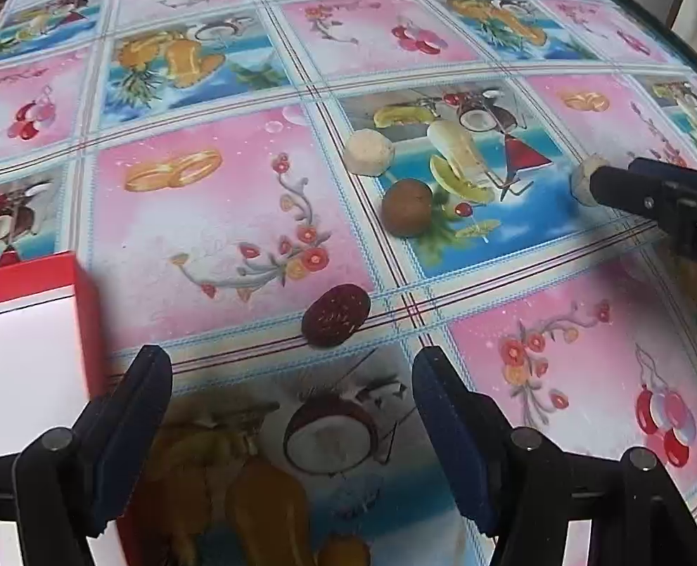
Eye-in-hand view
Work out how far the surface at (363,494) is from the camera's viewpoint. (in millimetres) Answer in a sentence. Relative to the camera, the surface at (363,494) sits at a depth of 142 millimeters.
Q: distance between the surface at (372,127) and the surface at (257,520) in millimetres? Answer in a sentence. Measured in 3D, the distance from the surface at (372,127) to the surface at (257,520) is 201 millimeters.
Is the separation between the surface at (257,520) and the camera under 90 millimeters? No.
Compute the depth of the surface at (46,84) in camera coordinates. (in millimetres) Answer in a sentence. In this image, the depth of the surface at (46,84) is roughly 244 millimeters.
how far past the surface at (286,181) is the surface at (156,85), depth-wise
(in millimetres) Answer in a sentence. From the viewpoint, the surface at (156,85) is farther than the surface at (286,181) by approximately 36 millimeters.
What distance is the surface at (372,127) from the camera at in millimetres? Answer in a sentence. Measured from the camera, the surface at (372,127) is 231 millimeters away.
